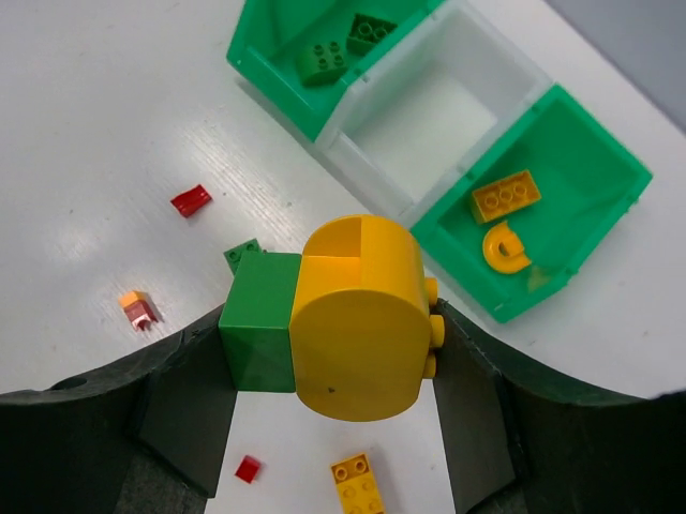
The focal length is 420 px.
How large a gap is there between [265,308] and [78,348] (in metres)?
0.343

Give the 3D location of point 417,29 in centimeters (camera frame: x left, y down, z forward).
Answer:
(-5.8, -19.8, 36.7)

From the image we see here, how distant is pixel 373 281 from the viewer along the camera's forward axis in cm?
10.6

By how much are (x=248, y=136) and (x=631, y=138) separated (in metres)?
0.413

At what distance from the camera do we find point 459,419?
10.2 cm

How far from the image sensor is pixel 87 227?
1.281ft

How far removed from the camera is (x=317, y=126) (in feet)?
1.259

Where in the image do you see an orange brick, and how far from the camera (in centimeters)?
(506, 196), 41.0 centimeters

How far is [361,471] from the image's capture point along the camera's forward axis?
340mm

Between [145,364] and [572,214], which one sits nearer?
[145,364]

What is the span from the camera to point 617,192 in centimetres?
37.6

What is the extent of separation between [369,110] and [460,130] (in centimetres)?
10.1

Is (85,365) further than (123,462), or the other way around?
(85,365)

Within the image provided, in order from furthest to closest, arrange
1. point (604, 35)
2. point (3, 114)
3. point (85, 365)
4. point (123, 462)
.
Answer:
point (604, 35)
point (3, 114)
point (85, 365)
point (123, 462)

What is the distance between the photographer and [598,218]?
0.363 m

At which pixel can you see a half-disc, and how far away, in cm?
[505,250], 41.1 cm

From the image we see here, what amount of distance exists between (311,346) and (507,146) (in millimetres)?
301

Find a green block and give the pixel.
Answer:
[259, 323]

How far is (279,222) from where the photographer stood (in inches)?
16.03

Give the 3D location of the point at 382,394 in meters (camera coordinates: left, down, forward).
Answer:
(-0.009, 0.043, 0.129)
